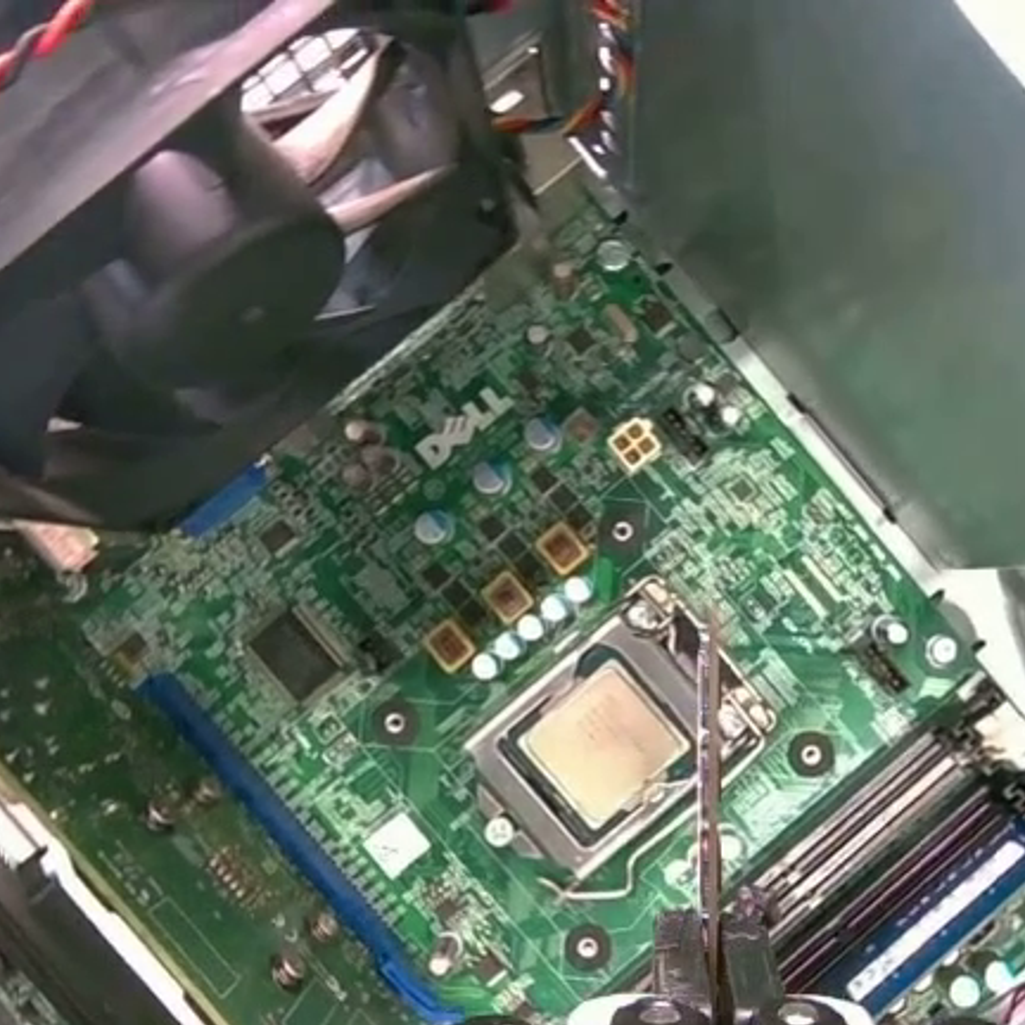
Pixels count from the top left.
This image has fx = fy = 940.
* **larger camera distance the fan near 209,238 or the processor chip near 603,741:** processor chip
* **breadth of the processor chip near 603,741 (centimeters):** 3.2
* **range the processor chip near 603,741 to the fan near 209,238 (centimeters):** 14.7
